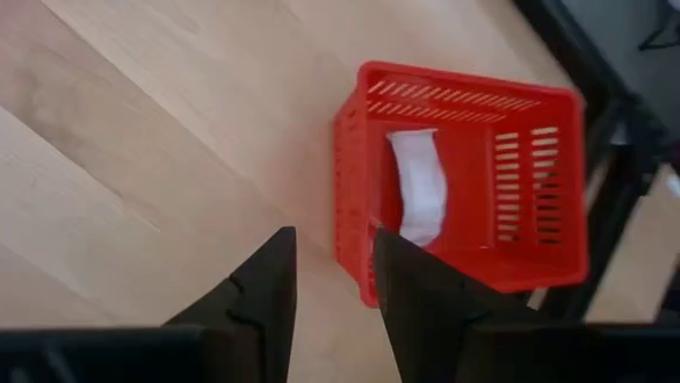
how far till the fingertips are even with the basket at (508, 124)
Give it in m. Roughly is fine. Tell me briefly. 0.15m along the approach axis.
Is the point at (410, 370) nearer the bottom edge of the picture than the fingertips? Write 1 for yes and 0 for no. 1.
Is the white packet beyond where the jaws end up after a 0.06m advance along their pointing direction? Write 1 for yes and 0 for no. 1
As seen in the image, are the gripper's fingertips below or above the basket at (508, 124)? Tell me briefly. The gripper's fingertips appear below the basket at (508, 124) in the image.
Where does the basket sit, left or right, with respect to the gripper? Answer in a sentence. I'm going with right.
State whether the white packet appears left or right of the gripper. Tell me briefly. The white packet? right.
